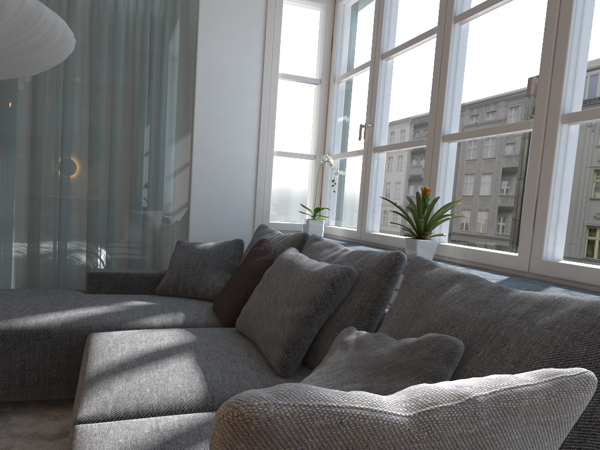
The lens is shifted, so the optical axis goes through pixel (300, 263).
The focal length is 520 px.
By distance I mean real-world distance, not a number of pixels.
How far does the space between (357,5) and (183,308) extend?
34.9 metres

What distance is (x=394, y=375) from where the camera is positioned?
1168 mm

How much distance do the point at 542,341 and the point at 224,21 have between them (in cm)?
313

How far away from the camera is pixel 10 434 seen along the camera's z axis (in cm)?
210

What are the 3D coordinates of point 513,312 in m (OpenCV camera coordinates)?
(0.46, 0.11, 1.13)

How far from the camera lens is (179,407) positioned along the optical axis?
1500 millimetres

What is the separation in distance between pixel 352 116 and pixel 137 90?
83.6ft

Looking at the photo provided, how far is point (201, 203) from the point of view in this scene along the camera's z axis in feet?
11.5

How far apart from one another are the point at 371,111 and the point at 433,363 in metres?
2.26

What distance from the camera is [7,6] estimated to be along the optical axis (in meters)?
1.66

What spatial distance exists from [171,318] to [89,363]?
2.21 ft

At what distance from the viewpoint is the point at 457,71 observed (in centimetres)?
3231

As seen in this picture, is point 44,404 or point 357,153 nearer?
point 44,404

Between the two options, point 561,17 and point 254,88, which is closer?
point 561,17

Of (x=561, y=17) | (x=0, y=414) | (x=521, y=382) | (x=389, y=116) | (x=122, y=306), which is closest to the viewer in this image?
(x=521, y=382)

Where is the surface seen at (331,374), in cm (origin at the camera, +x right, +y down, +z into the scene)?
(8, 27, 129)

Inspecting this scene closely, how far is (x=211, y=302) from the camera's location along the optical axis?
2915mm

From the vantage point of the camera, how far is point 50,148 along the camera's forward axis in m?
3.17

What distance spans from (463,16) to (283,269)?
1.39 m

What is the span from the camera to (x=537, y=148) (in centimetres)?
187

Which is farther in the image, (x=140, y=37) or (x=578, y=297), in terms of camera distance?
(x=140, y=37)

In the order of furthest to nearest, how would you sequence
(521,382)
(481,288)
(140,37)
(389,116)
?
1. (389,116)
2. (140,37)
3. (481,288)
4. (521,382)

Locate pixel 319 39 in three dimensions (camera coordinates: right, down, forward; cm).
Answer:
(142, -1671, 3858)
